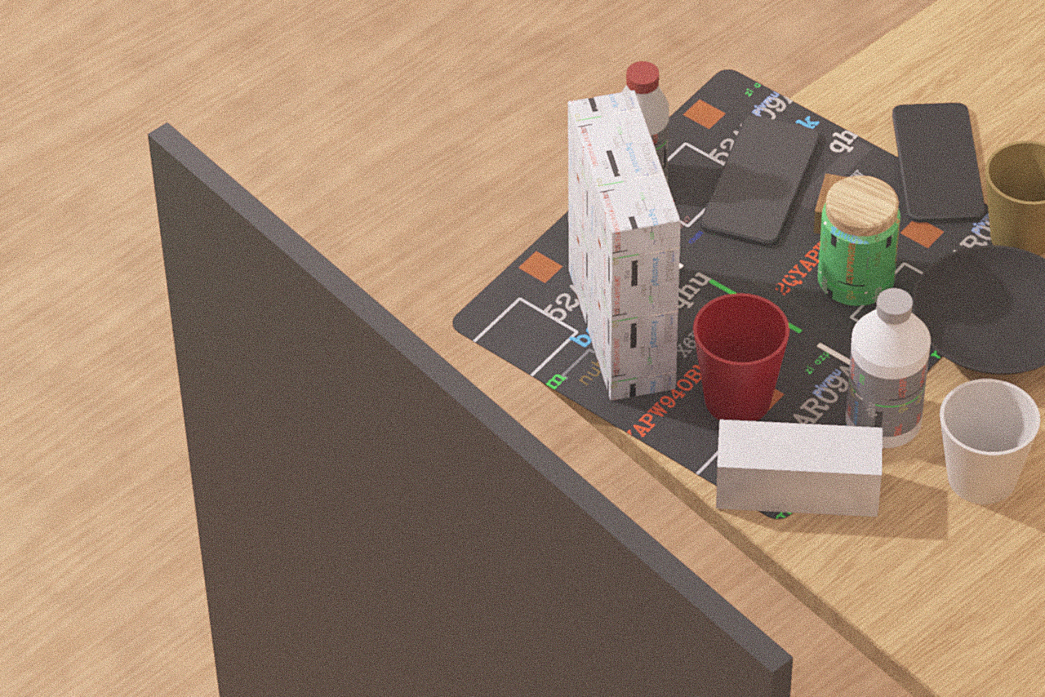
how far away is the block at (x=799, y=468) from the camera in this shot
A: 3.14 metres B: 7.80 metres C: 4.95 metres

A

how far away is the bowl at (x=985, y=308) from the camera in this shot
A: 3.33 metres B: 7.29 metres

A

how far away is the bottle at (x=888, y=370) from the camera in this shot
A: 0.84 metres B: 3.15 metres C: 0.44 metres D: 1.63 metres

B

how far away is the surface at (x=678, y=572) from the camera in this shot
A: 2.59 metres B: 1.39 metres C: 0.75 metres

A

